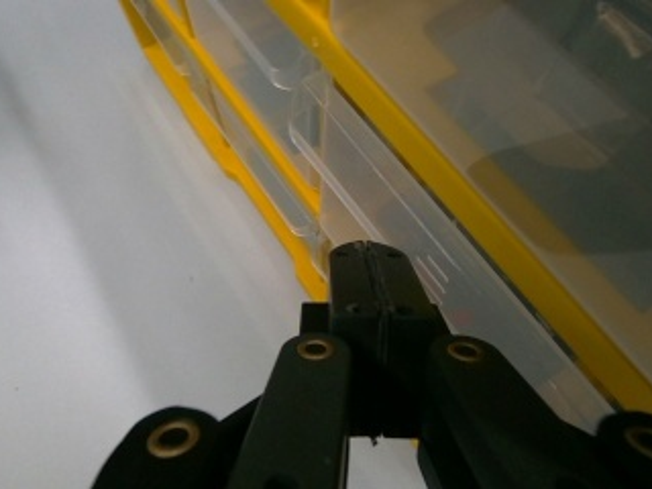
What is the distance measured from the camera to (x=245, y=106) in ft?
0.694

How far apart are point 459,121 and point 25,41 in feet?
1.487

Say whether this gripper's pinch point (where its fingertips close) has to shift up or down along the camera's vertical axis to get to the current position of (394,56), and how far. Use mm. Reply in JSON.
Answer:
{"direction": "up", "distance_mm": 48}

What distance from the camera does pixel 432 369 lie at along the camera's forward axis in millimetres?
71

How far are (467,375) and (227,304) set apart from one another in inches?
9.72

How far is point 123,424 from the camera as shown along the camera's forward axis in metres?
0.266

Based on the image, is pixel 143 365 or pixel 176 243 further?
pixel 176 243

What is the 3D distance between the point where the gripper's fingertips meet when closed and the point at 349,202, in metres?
0.050

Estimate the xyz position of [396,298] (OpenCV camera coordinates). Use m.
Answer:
(0.014, 0.011, 0.087)

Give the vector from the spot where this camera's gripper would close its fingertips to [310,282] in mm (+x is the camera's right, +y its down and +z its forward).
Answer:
(-17, 17, 168)

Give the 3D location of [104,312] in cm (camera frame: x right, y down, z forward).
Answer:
(-14.8, 4.6, 29.4)

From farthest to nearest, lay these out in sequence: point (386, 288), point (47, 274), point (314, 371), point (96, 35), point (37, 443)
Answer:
1. point (96, 35)
2. point (47, 274)
3. point (37, 443)
4. point (386, 288)
5. point (314, 371)

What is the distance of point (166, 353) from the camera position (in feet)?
0.930

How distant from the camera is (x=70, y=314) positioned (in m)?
0.293

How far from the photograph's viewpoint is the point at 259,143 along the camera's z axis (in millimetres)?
215

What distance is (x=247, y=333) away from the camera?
28.9 centimetres

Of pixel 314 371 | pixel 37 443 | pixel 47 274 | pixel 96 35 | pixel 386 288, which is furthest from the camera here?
pixel 96 35

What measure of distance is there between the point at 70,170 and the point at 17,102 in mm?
90

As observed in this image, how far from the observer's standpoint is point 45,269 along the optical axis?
30.6cm

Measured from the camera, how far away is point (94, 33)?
0.397 m

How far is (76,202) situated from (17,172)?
2.34 inches

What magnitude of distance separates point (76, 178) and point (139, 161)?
49 millimetres

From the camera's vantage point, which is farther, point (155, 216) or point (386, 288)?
point (155, 216)

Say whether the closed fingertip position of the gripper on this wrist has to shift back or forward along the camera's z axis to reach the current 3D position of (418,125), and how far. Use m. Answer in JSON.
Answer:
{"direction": "back", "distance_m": 0.020}

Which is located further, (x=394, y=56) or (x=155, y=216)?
(x=155, y=216)

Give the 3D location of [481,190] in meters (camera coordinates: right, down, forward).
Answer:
(0.031, -0.011, 0.088)

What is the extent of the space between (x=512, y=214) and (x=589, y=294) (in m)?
0.020
